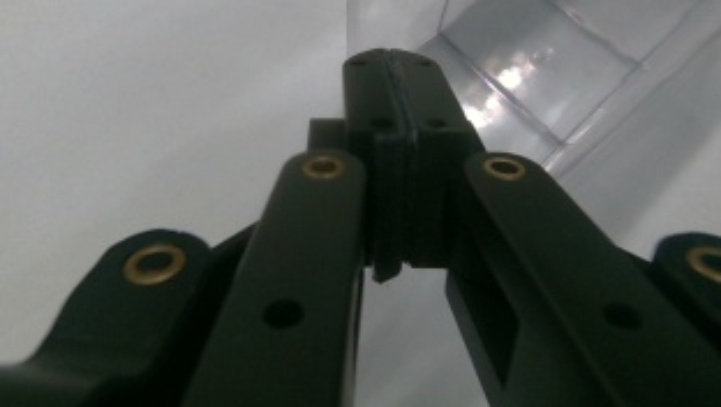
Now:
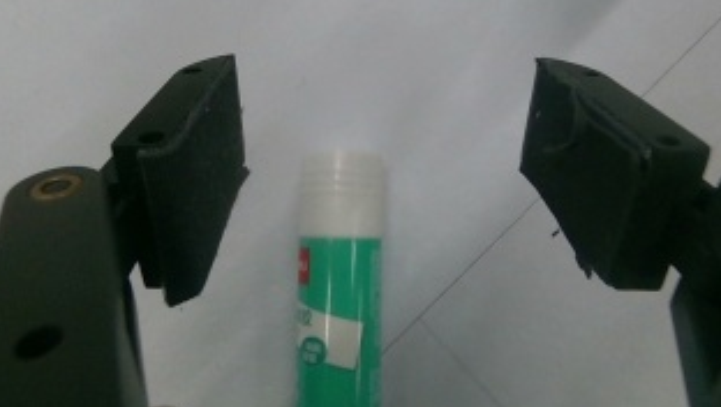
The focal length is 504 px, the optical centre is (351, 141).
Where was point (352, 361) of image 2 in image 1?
out of view
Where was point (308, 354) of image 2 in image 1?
out of view
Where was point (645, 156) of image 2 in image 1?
on the gripper
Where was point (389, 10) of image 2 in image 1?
hidden
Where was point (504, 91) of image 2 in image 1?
hidden
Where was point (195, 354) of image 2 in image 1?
out of view
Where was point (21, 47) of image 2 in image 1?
out of view
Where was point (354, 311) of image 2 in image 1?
out of view
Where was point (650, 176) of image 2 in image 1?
on the gripper
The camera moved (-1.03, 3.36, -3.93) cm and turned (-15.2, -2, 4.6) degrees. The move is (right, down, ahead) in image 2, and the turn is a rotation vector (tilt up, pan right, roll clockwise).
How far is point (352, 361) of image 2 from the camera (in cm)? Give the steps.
Match in image 1: out of view, so can't triangulate
Estimated depth ≈ 13.4 cm
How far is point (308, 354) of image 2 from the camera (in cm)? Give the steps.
Match in image 1: out of view, so can't triangulate
Estimated depth ≈ 13.7 cm
